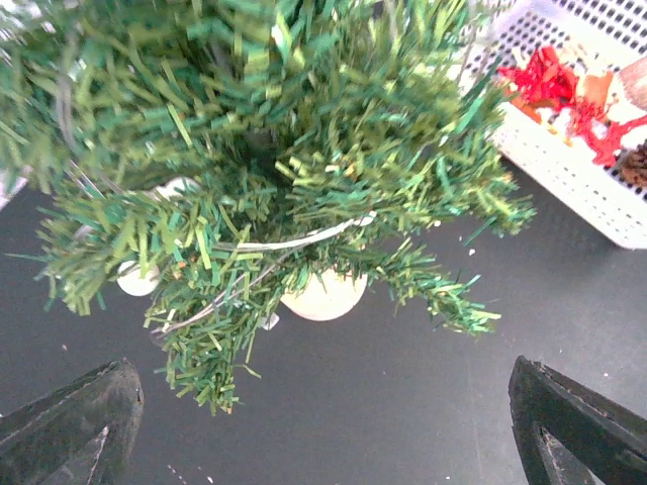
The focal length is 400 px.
Operator: Out of point (620, 50) and point (466, 109), which one is the farther away?
Robot: point (620, 50)
Operator: More than 0.09 m between the camera and point (617, 426)?
Robot: no
Operator: Which is the closer of the two, point (223, 263) or point (34, 295)?
Robot: point (223, 263)
Operator: Need to know the nearer one: point (17, 69) or point (375, 398).
Robot: point (17, 69)
